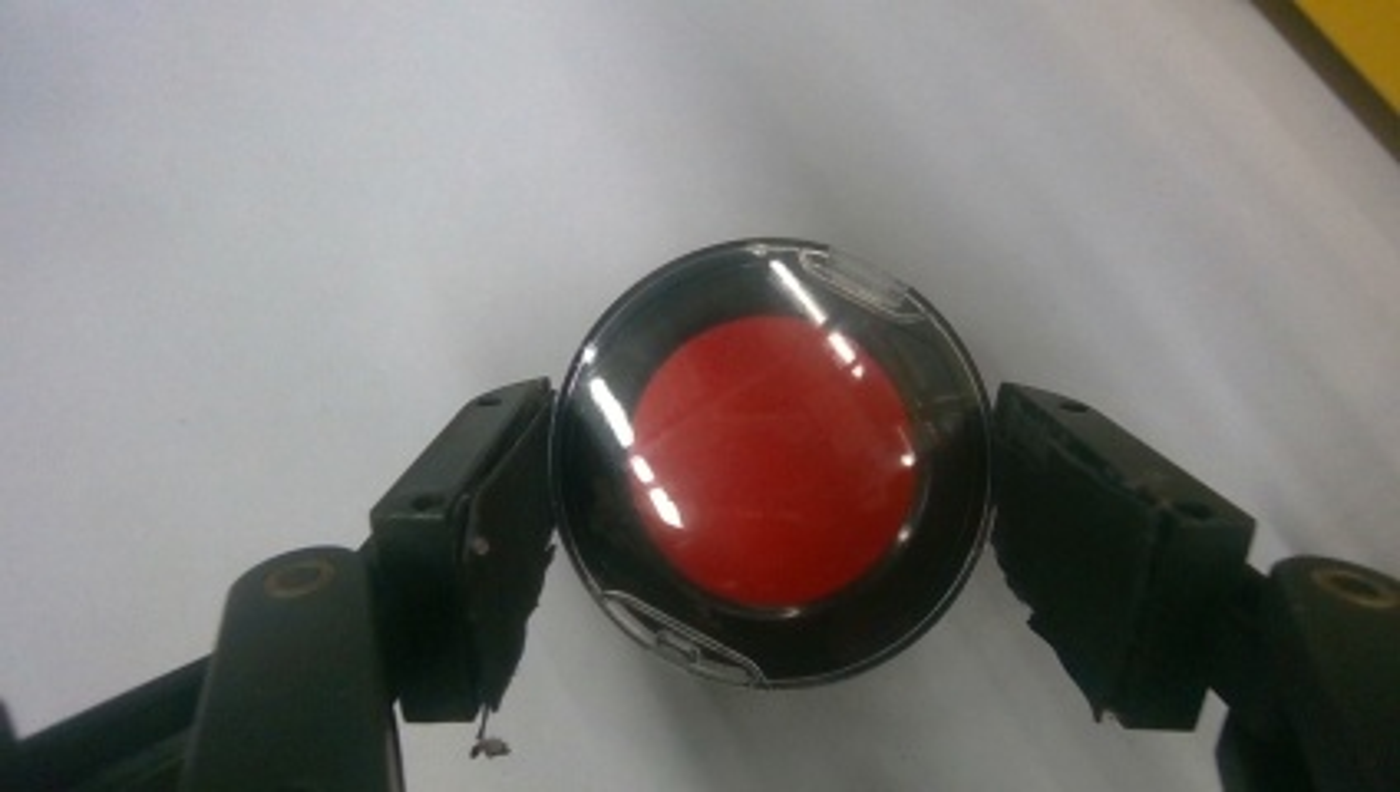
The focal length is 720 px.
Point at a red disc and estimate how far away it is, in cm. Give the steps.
Position in the image: (770, 460)
Edges: (772, 318), (772, 605)
Span in the image = 605 - 318 = 287 px
Actual span ≈ 3.3 cm
Distance = focal length × actual span / span in the image = 720 × 3.3 / 287 = 8.3 cm
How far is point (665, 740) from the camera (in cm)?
13.0
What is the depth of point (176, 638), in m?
0.130
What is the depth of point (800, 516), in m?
0.083
